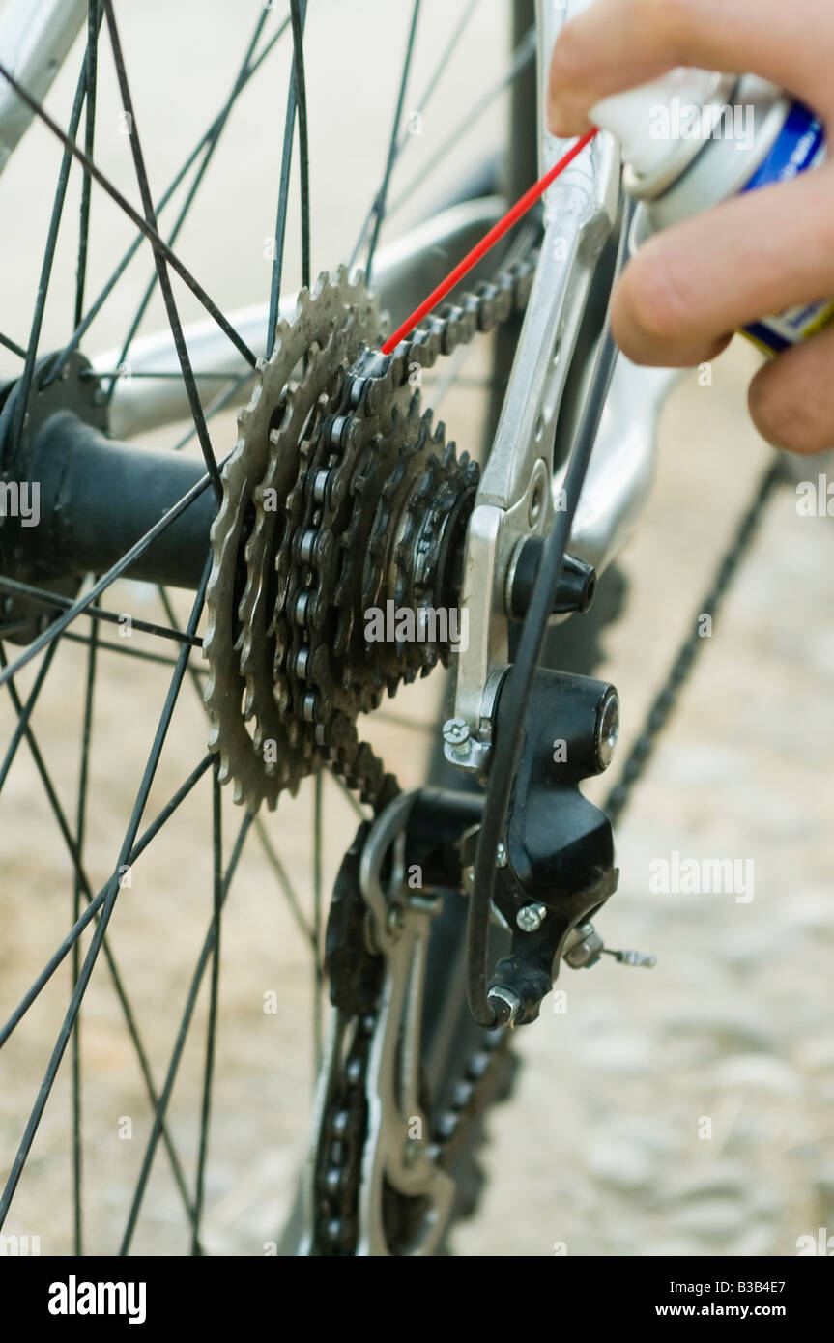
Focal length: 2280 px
Prompt: Longest visible extent of the largest sprocket located at (321, 552) in cm?
Response: Around 11.0 centimeters, longest side.

